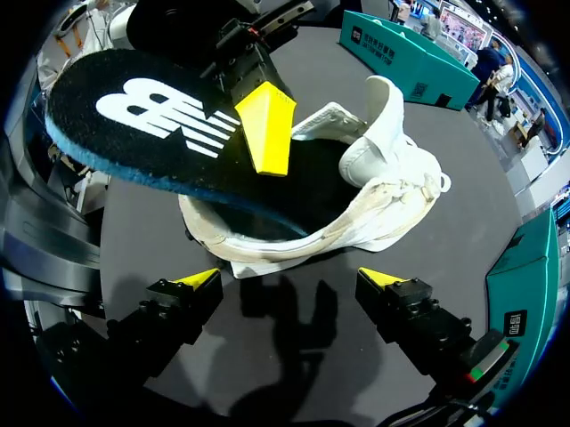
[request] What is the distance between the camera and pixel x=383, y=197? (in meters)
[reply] About 0.115 m.
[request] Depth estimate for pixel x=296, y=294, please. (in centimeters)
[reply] About 17.9 cm.
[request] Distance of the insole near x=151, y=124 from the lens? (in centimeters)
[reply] About 4.1 cm.
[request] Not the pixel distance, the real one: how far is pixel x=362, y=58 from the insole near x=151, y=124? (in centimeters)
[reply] About 57.8 cm.
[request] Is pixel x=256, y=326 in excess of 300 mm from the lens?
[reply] No.
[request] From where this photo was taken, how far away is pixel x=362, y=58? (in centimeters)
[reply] About 38.6 cm.
